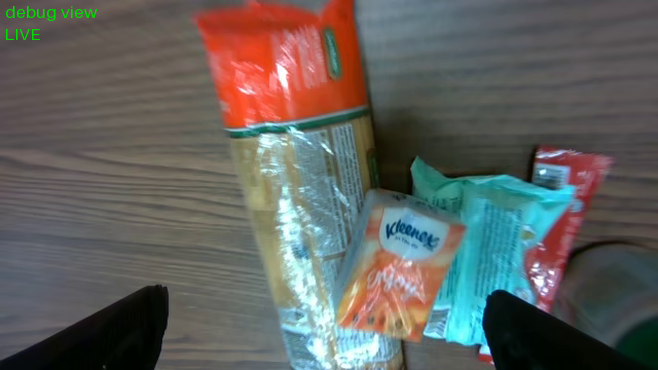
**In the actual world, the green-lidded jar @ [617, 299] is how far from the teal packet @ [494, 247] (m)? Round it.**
0.06 m.

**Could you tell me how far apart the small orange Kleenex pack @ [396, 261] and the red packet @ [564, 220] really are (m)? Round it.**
0.10 m.

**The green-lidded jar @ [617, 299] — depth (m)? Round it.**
0.16 m.

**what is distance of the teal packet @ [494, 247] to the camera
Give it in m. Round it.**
0.18 m.

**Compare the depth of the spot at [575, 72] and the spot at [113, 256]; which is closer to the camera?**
The spot at [575, 72].

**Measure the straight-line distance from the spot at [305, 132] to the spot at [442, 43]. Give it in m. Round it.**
0.09 m.

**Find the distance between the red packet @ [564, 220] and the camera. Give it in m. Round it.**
0.18 m.

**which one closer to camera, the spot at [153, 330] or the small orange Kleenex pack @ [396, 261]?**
The spot at [153, 330].

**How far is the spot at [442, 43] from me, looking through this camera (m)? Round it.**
0.18 m.

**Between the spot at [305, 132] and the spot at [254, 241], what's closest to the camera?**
The spot at [305, 132].

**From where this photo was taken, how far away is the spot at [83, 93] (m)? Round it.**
0.23 m.

